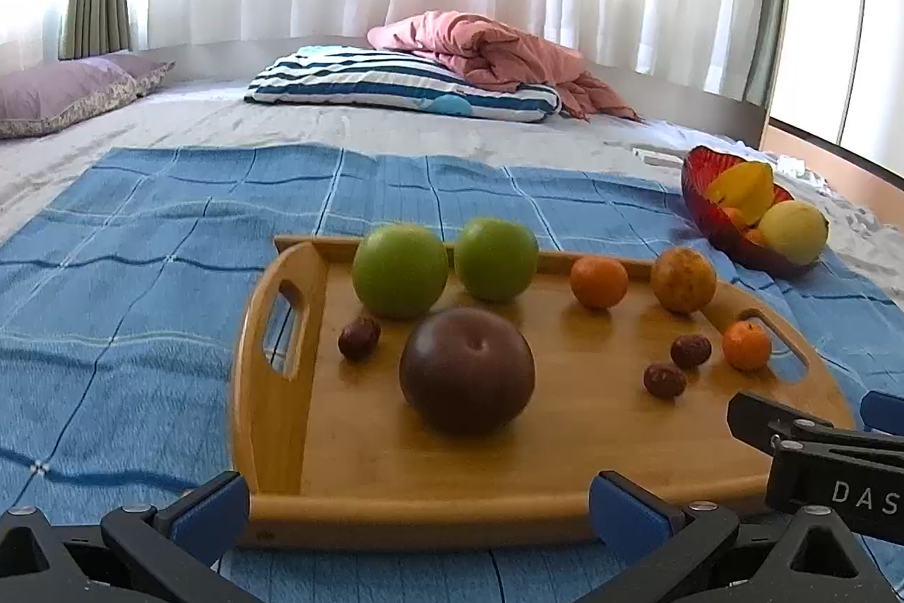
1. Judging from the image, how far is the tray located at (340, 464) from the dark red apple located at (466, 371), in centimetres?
6.9 centimetres
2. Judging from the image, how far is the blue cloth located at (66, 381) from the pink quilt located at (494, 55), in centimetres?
108.9 centimetres
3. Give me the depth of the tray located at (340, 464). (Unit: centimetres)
22.8 centimetres
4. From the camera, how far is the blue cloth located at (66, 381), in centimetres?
25.5 centimetres
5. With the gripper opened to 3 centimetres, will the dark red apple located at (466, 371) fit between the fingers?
No
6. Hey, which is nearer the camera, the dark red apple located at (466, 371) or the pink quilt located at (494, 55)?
The dark red apple
